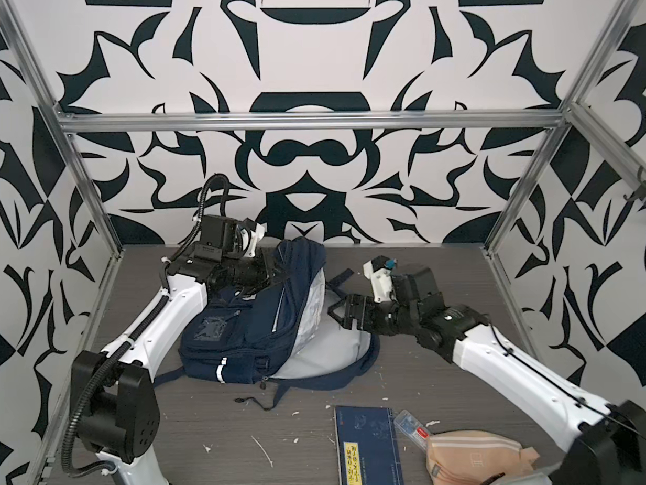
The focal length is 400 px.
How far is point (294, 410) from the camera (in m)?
0.914
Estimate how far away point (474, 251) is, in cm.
127.0
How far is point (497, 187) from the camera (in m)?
1.130
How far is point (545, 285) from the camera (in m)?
1.023
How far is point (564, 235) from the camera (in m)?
0.970
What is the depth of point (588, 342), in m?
0.886
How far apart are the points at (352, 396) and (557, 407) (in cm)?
51.5
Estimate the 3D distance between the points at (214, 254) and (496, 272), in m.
0.955
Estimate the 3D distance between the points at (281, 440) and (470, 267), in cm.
79.0
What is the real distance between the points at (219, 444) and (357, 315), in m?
0.420
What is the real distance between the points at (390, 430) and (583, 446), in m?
0.647
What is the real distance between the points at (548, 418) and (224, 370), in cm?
62.3
